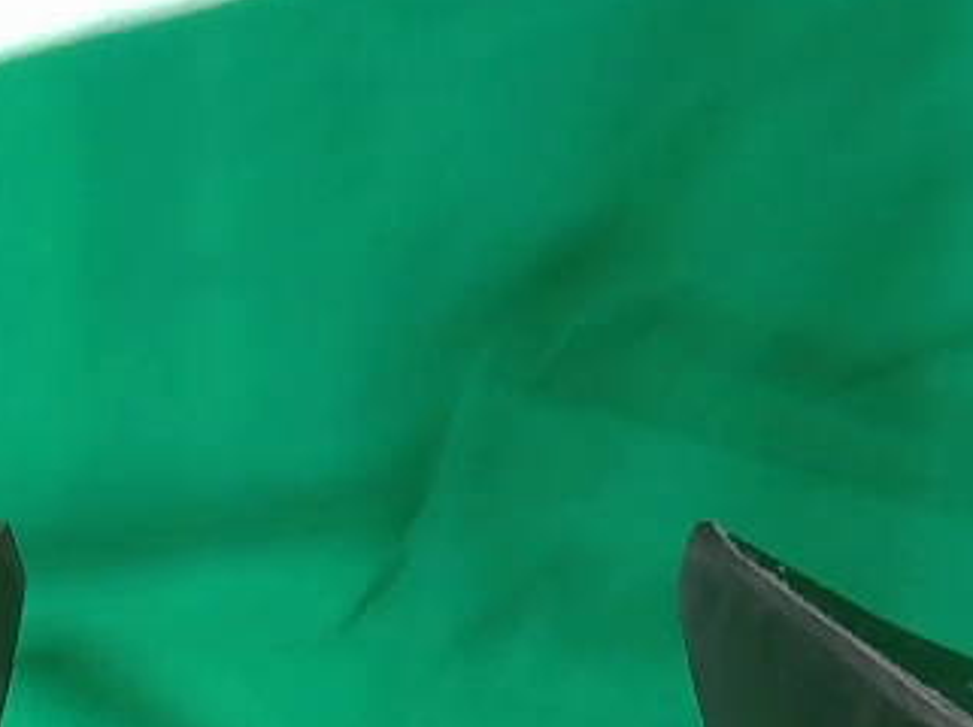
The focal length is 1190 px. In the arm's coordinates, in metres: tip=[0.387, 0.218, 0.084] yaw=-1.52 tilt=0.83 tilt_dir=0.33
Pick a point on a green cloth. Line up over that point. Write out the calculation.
Green cloth: pixel (862, 213)
Where the gripper would land: (455, 490)
Offset right in the image ≈ 0.066 m
Offset up in the image ≈ 0.047 m
Image right, in the arm's axes = (cos(yaw), sin(yaw)) = (cos(-1.52), sin(-1.52)) = (0.051, -0.999)
Image up, in the arm's axes = (-sin(yaw), cos(yaw)) = (0.999, 0.051)
Move = offset right * image right + offset up * image up = 0.066 * (0.051, -0.999) + 0.047 * (0.999, 0.051) = (0.050, -0.064) m
Target = tip + move = (0.387, 0.218) + (0.050, -0.064) = (0.437, 0.154) m
Length of the move = sqrt(0.050^2 + (-0.064)^2) = 0.081 m
Already lined up (within 0.02 m)? 0.081 >= 0.02, so no
